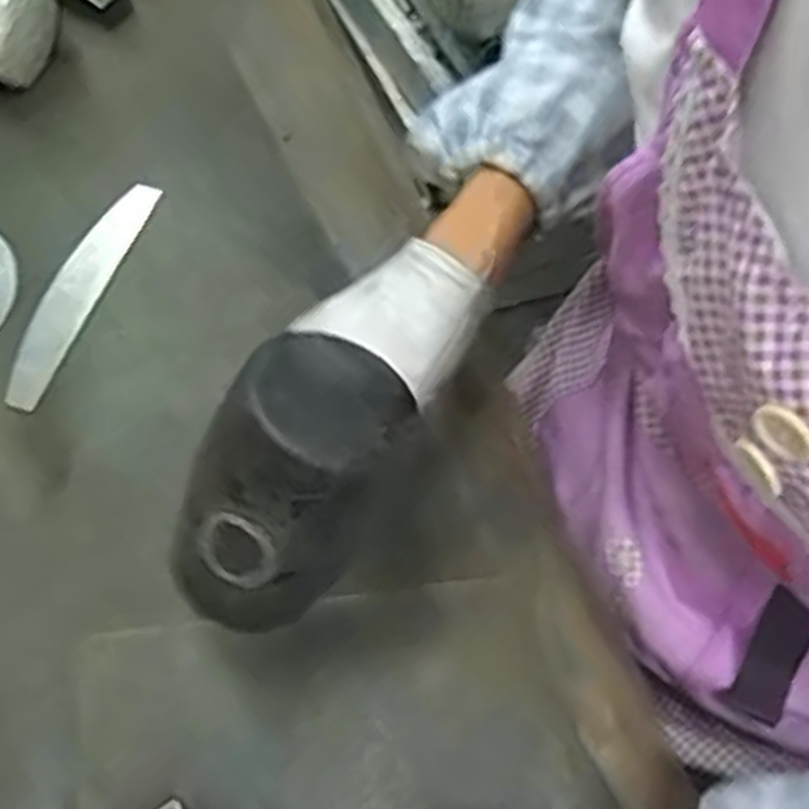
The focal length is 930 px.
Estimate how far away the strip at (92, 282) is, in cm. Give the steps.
Edges: (140, 184), (7, 406)
Real span ≈ 14.7 cm
Apparent span = sqrt((140 - 7)^2 + (406 - 184)^2) = 259 px
Depth = focal length * real span / apparent span = 930 * 14.7 / 259 = 52.8 cm
